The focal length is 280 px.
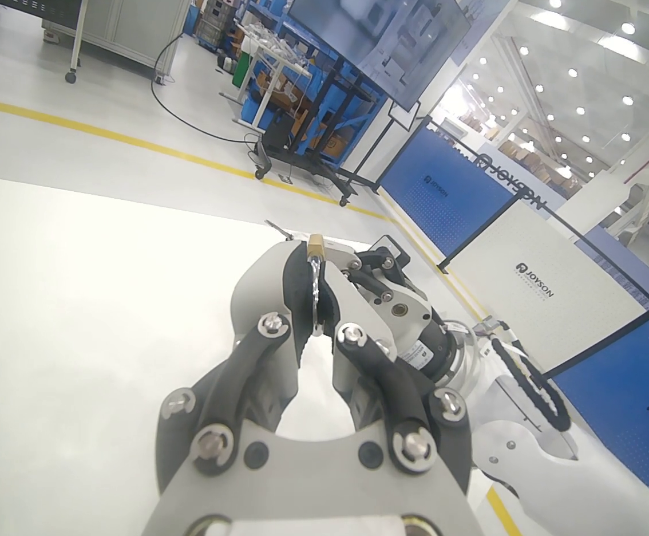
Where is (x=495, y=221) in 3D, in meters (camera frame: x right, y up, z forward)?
(1.803, 0.490, 2.856)

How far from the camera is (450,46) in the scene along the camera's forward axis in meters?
2.242

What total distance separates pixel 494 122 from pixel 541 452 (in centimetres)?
615.0

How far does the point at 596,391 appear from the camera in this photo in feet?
7.287

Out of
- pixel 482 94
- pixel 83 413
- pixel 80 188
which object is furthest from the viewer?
pixel 482 94

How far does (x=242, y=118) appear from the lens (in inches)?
115.55

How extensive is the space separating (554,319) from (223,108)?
12.758 feet

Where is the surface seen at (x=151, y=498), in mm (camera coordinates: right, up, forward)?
(-146, -195, 215)

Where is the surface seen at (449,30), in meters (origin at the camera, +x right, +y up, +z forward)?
(1.028, 1.946, 2.131)

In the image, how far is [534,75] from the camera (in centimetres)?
431.0

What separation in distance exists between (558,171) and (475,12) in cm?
365.9

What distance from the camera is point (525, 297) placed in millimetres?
2653

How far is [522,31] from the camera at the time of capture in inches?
145.89

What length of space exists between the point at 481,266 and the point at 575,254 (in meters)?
0.810

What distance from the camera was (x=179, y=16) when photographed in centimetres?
202.6

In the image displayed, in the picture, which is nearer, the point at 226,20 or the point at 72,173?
the point at 72,173

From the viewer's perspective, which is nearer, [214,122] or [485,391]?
[485,391]

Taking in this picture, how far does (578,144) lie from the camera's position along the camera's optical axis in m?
4.607

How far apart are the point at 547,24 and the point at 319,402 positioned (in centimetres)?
525.1

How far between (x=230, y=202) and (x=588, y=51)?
4877 mm

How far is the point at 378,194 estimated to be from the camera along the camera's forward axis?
4.027m

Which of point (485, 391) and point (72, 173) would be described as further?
point (72, 173)

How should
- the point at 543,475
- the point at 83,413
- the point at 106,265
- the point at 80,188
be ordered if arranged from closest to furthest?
the point at 543,475, the point at 83,413, the point at 106,265, the point at 80,188
